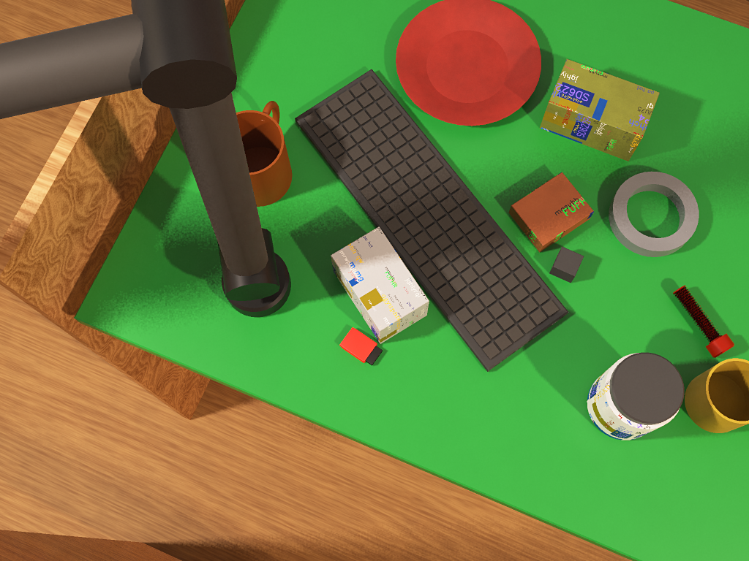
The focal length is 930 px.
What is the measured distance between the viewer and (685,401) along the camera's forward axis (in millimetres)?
1168

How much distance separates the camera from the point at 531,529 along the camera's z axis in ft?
6.63

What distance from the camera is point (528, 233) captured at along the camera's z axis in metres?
1.23

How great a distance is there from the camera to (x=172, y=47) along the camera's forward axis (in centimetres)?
62.0

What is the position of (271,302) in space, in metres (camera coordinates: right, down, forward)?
(-0.131, 0.027, 1.180)

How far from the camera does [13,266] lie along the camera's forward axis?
1.08 meters

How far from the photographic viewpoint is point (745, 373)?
1.13m

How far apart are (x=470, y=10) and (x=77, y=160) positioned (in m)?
0.58

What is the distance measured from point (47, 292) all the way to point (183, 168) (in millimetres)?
245

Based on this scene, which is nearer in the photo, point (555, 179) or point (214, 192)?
point (214, 192)

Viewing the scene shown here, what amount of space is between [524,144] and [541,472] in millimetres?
443

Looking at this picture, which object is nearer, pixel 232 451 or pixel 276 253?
pixel 276 253

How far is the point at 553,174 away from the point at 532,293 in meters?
0.18

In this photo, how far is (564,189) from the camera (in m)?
1.23

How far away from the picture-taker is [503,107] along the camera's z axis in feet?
4.19

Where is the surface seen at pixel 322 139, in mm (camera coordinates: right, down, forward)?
(-71, -191, 1265)

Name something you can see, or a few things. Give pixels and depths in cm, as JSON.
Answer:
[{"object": "box", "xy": [379, 285], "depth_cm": 114.8}]
